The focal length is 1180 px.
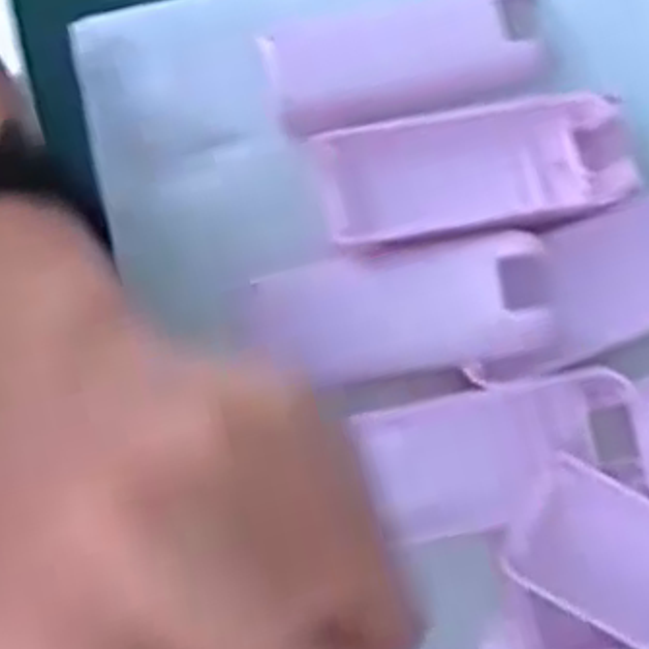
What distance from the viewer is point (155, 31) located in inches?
17.63

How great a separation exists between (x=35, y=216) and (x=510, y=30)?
0.710 feet

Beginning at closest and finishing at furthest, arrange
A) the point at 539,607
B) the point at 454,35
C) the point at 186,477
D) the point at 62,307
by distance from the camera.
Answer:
1. the point at 186,477
2. the point at 62,307
3. the point at 539,607
4. the point at 454,35

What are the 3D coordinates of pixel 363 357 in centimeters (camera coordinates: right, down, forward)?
(1.3, 1.1, 40.0)

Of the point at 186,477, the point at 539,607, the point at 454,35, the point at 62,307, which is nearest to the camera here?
the point at 186,477

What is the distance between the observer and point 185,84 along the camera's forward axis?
1.452 feet

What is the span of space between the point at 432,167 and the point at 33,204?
0.166 m

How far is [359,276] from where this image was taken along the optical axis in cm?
40.2

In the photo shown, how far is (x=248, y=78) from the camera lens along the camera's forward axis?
17.18 inches

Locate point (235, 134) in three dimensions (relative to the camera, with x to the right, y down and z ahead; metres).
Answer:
(-0.033, -0.070, 0.432)

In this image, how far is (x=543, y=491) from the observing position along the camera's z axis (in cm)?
37.0

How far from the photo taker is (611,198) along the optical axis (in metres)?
0.400

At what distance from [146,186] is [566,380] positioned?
0.550 feet

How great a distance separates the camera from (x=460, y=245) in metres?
0.394

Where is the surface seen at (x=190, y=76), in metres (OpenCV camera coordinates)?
(-0.051, -0.094, 0.442)

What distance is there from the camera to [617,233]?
0.400m

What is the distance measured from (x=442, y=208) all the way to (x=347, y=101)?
0.197ft

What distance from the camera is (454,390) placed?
39.3 centimetres

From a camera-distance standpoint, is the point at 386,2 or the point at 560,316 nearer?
the point at 560,316

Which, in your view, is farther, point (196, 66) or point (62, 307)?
point (196, 66)

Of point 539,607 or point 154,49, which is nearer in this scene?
point 539,607

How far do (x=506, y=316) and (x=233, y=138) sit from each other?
0.401 ft

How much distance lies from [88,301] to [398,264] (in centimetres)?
15.9
